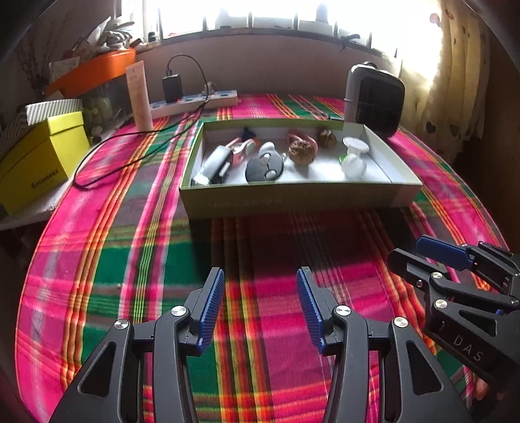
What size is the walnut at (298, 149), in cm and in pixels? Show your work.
Physical size: about 3.2 cm
Opposite edges: (291, 142), (311, 162)
Size in pixels = sqrt((311 - 291)^2 + (162 - 142)^2) = 28 px
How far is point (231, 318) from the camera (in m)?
0.116
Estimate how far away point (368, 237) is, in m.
0.159
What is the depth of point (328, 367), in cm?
9.4
